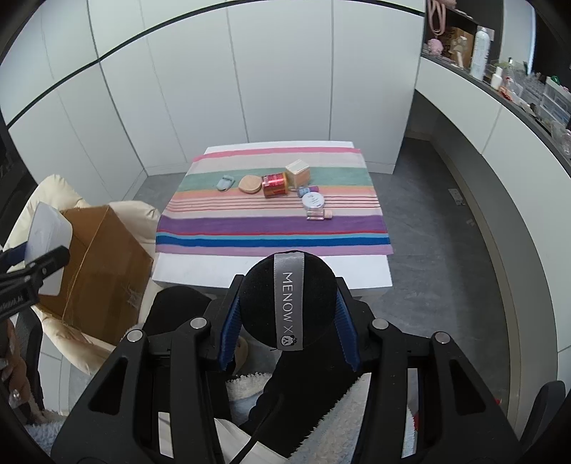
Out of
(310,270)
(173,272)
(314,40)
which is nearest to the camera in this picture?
(310,270)

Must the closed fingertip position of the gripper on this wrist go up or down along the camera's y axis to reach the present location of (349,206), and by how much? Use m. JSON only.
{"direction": "up", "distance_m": 0.086}

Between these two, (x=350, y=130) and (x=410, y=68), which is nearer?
(x=410, y=68)

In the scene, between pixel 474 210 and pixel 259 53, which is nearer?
pixel 259 53

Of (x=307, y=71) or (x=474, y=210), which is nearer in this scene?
(x=307, y=71)

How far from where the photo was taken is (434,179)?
4.139 ft

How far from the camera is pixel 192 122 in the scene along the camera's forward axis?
1.117m

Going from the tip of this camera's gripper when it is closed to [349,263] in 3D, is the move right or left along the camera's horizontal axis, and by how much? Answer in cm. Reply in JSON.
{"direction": "right", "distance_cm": 13.4}

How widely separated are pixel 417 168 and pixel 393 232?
2.197ft

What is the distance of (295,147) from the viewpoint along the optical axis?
0.725 metres

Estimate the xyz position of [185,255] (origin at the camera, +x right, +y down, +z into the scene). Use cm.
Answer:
(-24.2, 7.1, 48.4)

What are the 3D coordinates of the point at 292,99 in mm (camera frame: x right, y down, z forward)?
(32, -642, 990)

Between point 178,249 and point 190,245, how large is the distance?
0.034m

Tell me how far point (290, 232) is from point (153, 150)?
4.393ft

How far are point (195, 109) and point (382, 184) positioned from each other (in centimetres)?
119.3

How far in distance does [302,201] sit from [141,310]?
51.5 cm

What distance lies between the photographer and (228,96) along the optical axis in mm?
986

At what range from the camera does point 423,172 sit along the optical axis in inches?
51.36

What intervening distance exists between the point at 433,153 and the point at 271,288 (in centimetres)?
193.7

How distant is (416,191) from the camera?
1.195 m

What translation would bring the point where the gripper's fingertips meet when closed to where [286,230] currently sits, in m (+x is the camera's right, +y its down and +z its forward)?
(-0.002, -0.026, 0.384)

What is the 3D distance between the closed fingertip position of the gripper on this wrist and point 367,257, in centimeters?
37.3

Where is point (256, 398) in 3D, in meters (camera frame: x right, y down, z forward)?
(-0.051, 0.297, 0.290)

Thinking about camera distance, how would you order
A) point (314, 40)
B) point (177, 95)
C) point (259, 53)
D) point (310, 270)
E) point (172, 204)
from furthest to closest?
point (177, 95)
point (259, 53)
point (314, 40)
point (172, 204)
point (310, 270)

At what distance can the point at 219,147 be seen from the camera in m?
0.762

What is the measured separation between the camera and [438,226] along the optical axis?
1.026 metres

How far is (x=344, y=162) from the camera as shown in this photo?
26.07 inches
